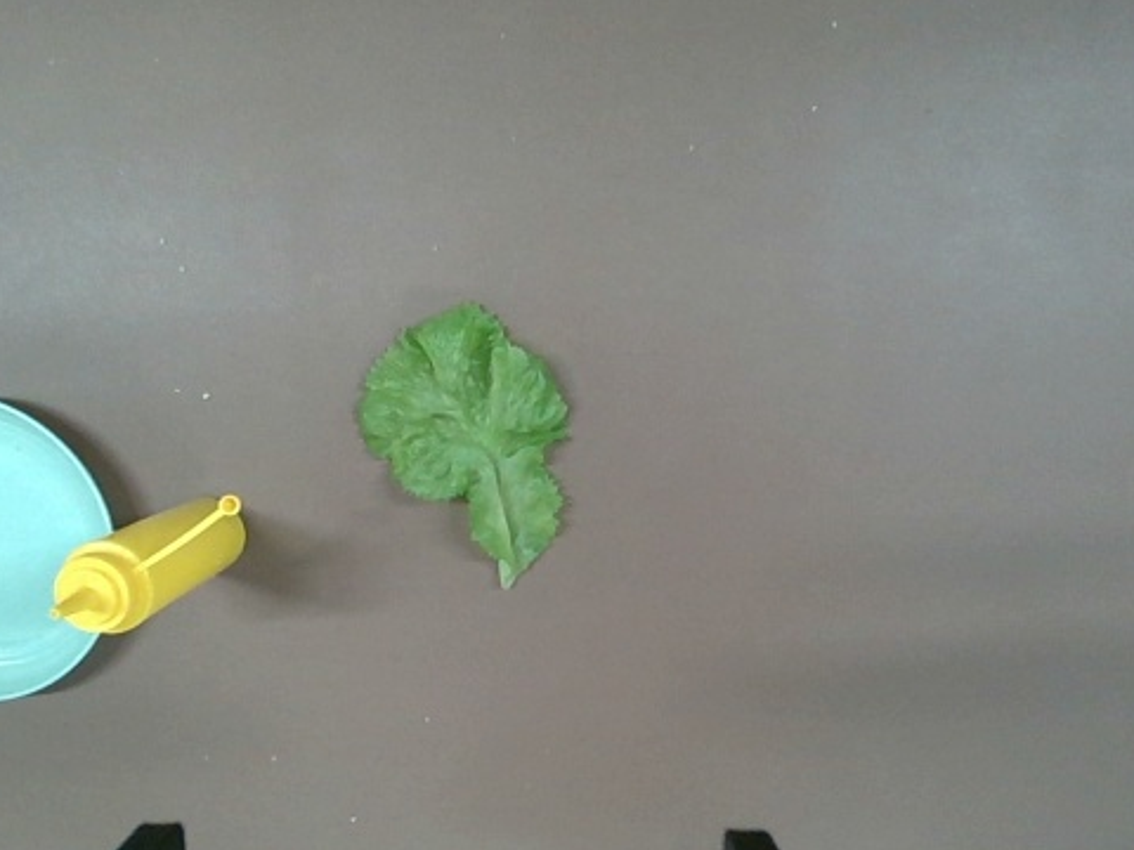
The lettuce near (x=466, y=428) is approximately 142 mm in width.
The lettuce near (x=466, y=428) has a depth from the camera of 548 mm.
